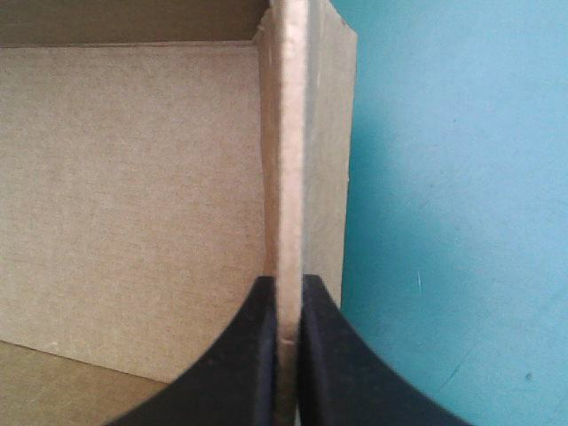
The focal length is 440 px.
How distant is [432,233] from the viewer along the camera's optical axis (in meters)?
0.26

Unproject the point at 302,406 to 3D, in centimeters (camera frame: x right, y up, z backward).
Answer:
(0.4, -4.7, -9.8)

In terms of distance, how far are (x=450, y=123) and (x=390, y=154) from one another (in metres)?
0.04

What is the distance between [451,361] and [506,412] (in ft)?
0.13

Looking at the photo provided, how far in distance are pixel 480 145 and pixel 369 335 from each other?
13.2 centimetres

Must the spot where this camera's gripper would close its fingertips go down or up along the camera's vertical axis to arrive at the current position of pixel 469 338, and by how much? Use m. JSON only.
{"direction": "down", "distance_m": 0.053}

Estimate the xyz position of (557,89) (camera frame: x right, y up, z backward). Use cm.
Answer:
(15.4, 5.8, -24.9)

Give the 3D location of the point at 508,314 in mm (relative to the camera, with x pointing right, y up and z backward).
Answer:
(128, -70, -252)

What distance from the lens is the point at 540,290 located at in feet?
0.81

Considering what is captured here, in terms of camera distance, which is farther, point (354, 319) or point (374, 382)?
point (354, 319)

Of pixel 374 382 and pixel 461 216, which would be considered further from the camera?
pixel 461 216

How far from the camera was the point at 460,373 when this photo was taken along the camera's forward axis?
0.845ft

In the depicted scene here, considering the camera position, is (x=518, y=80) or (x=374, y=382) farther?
(x=518, y=80)

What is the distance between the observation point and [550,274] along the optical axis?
24.7cm

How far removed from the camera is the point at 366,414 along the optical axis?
0.06m

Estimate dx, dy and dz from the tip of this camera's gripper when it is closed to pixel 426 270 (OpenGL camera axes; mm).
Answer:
(85, -15, -142)

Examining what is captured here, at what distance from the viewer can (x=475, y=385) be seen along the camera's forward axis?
25.5cm

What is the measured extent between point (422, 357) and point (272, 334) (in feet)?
0.67

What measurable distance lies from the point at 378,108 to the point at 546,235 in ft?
0.39

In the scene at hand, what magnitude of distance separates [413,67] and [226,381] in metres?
0.24

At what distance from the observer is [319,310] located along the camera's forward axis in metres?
0.10

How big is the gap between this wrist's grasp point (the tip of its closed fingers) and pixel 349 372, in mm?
48

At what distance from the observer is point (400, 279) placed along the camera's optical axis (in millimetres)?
268

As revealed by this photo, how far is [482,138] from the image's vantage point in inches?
10.17

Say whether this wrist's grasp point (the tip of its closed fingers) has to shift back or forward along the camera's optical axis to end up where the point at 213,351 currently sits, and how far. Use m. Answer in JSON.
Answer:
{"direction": "back", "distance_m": 0.041}
